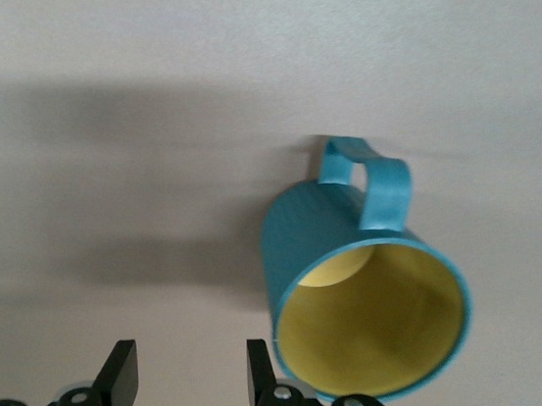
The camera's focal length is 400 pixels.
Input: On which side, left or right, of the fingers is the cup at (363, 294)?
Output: right
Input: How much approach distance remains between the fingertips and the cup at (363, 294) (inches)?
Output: ~2.4 in
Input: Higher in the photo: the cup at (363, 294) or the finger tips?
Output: the cup at (363, 294)
